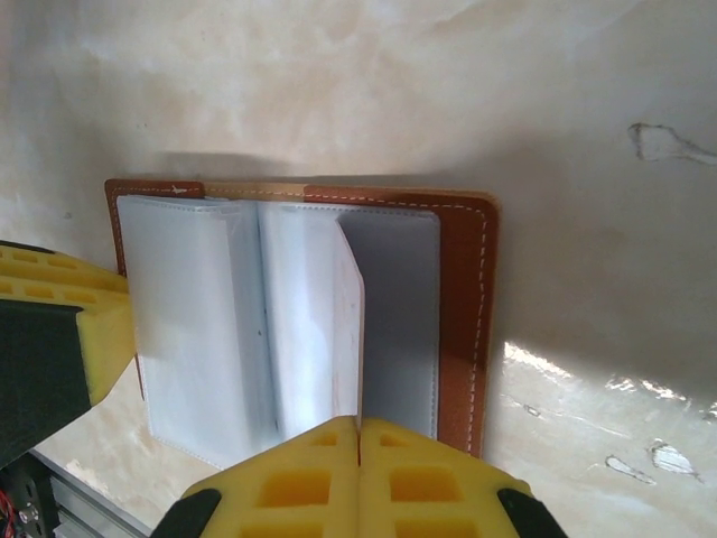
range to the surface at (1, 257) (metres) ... 0.153
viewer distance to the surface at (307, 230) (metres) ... 0.133
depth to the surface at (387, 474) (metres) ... 0.068
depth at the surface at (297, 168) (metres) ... 0.134
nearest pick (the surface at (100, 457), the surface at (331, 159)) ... surface at (331, 159)
